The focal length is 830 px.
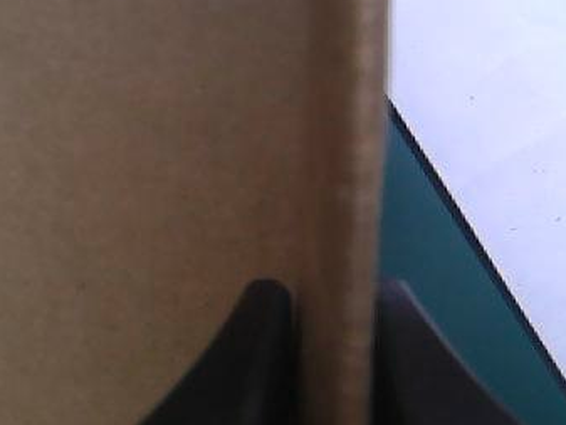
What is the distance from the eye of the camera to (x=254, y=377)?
93 millimetres

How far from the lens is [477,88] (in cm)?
24.9

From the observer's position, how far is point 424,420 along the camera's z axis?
0.277 feet

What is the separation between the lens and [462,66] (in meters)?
0.248

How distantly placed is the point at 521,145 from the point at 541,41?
0.032 m

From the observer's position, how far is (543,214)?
0.256 m

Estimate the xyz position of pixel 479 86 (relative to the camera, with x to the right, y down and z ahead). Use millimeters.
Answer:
(60, -38, 249)

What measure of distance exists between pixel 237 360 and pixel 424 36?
17.2 cm

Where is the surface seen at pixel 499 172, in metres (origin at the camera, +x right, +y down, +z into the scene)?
(0.067, -0.012, 0.253)

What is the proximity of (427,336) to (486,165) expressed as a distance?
0.160 meters

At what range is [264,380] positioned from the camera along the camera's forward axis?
0.307ft

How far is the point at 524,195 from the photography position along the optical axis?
0.255m

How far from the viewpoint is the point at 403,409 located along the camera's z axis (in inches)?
3.46

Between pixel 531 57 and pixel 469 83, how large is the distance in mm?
21
